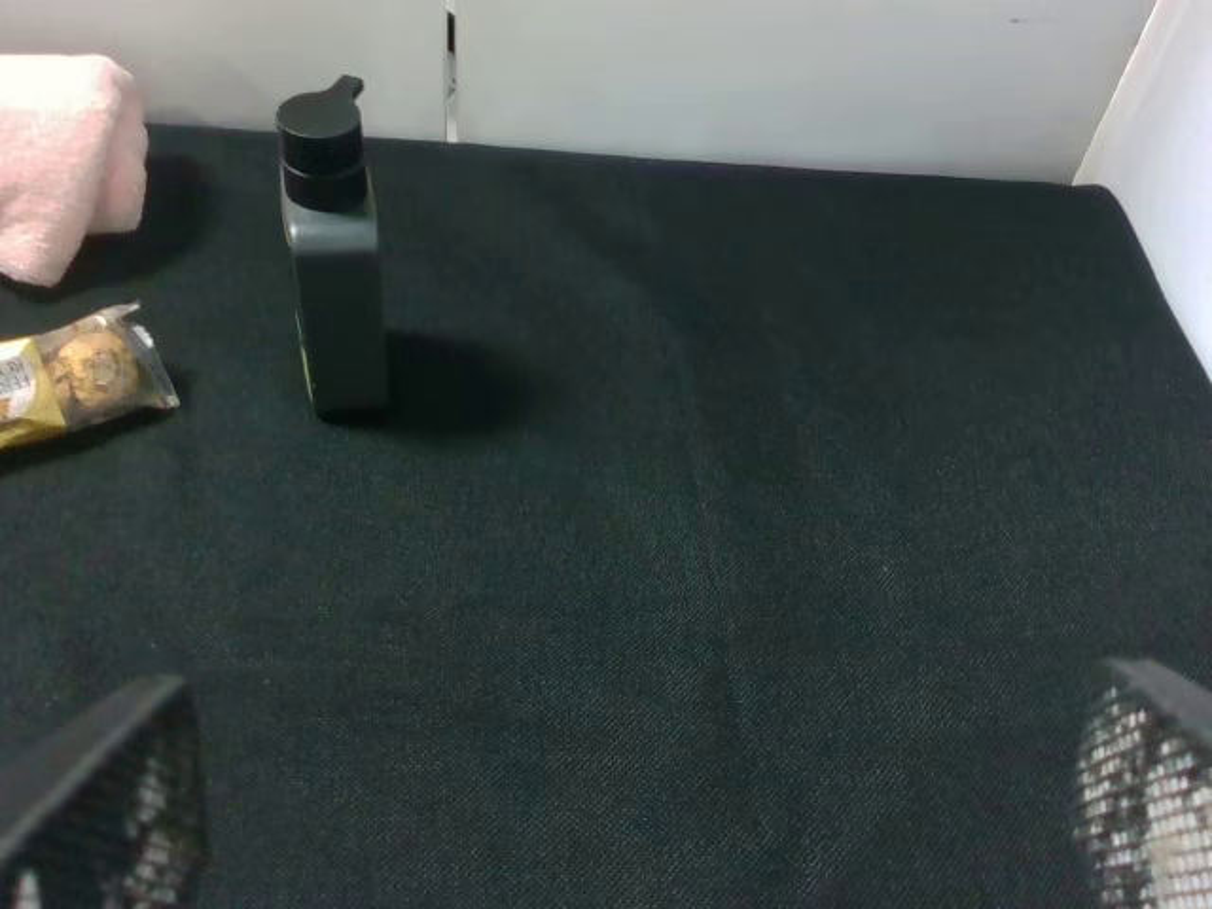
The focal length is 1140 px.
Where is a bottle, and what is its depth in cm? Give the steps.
Location: (330, 218)
Edge pixels: (316, 94), (349, 410)
Size in pixels = √((349 − 316)² + (410 − 94)²) = 318 px
Actual size ≈ 13.7 cm
Distance from the camera = focal length × actual size / size in pixels = 1140 × 13.7 / 318 = 49.1 cm
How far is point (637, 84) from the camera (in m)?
0.675
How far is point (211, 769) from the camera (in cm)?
39.8
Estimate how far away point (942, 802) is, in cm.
41.7
